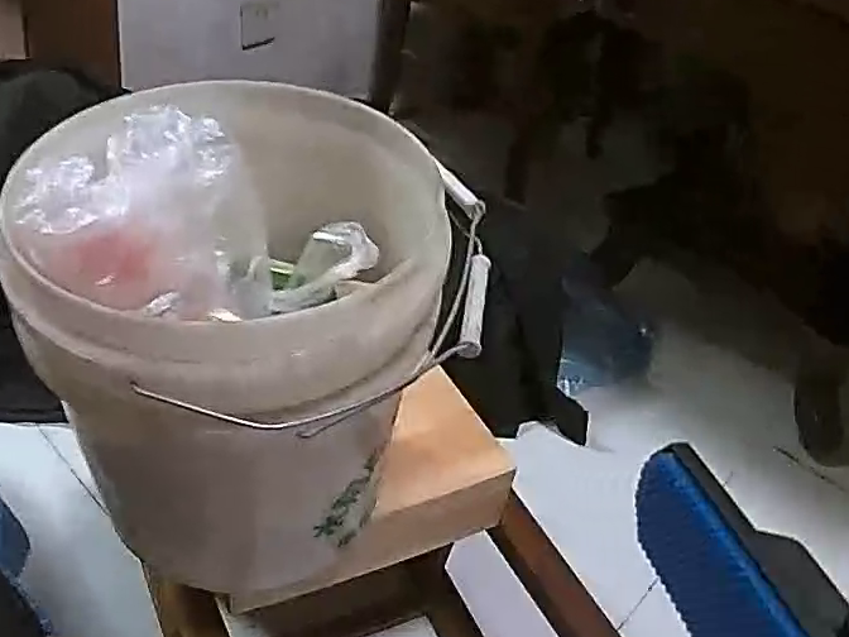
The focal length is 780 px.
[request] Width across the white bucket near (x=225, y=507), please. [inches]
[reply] 7.9in.
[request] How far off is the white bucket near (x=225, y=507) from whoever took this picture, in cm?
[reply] 39.7cm.
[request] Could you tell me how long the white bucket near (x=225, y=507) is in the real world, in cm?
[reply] 32.7cm.
